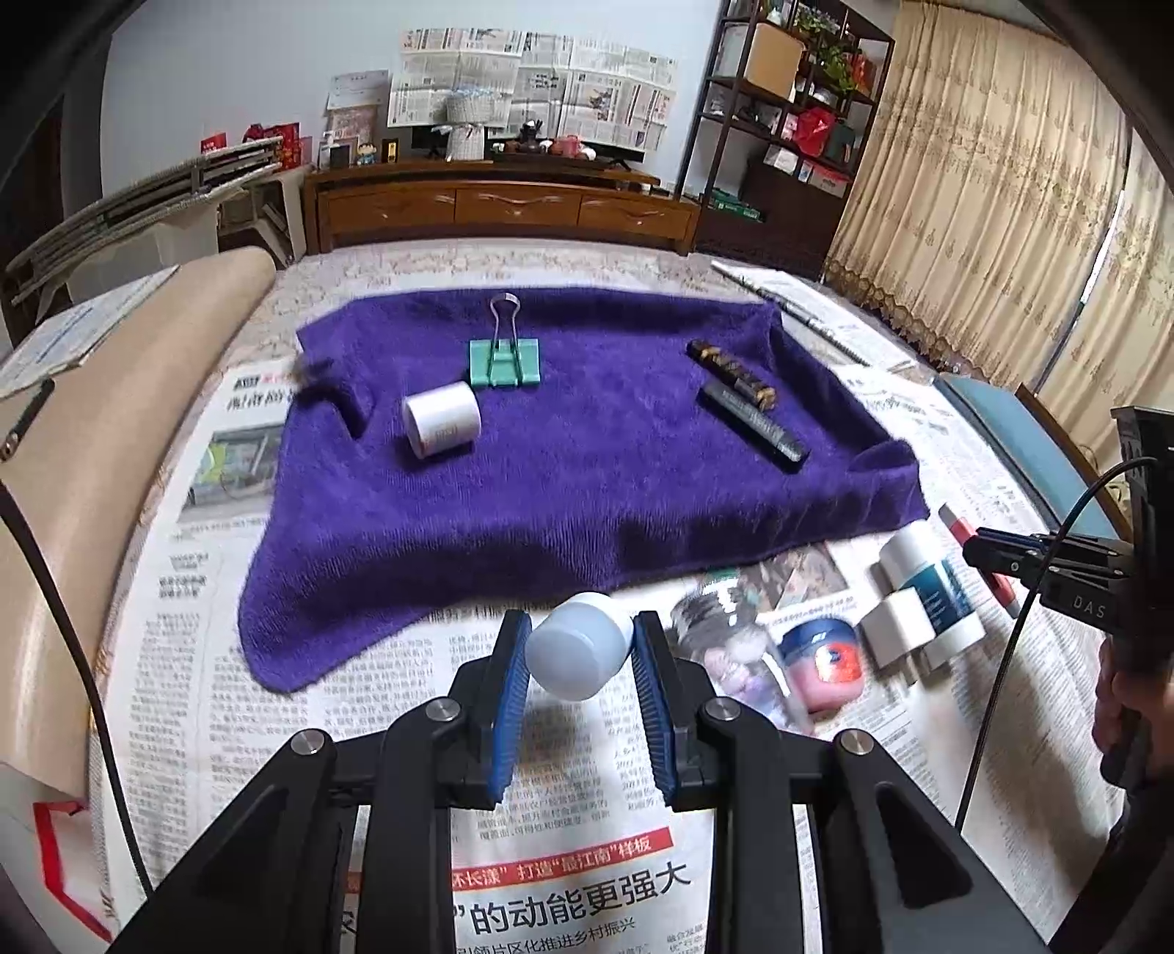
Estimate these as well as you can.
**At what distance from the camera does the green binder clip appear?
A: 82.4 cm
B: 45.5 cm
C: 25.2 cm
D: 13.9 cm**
C

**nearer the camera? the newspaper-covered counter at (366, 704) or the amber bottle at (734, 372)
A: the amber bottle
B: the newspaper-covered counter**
B

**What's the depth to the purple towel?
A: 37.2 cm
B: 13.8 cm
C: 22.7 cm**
C

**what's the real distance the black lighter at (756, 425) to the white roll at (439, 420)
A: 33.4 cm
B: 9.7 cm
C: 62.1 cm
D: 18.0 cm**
D

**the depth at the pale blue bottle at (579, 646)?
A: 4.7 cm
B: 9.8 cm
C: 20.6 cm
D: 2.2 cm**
B

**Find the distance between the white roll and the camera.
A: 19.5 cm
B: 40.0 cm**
A

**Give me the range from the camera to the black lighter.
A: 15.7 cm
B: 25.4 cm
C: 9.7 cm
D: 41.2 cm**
B

